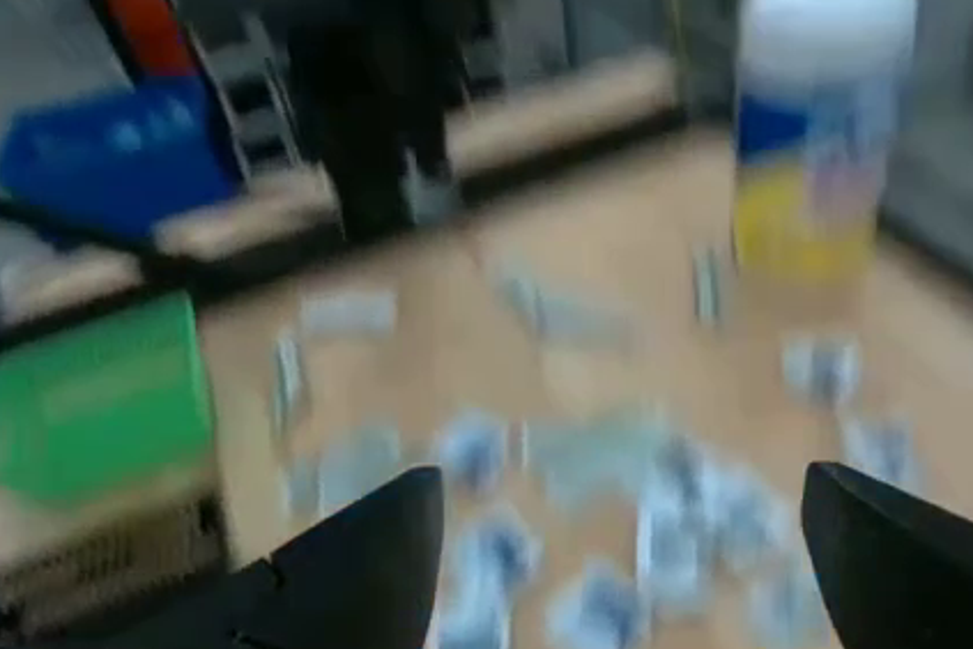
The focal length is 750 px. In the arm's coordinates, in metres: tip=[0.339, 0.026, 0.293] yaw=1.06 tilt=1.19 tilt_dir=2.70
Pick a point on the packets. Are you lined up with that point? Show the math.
Packets: pixel (672, 558)
Where the gripper would land, going straight down: below the image
Offset right in the image: about 0.011 m
Offset up in the image: about 0.168 m
Image right, in the arm's axes = (cos(yaw), sin(yaw)) = (cos(1.06), sin(1.06)) = (0.489, 0.872)
Image up, in the arm's axes = (-sin(yaw), cos(yaw)) = (-0.872, 0.489)
Move = offset right * image right + offset up * image up = 0.011 * (0.489, 0.872) + 0.168 * (-0.872, 0.489) = (-0.141, 0.092) m
Goal = tip + move = (0.339, 0.026) + (-0.141, 0.092) = (0.198, 0.118) m
Length of the move = sqrt((-0.141)^2 + 0.092^2) = 0.168 m
Lined up (within 0.02 m)? 0.168 >= 0.02, so no
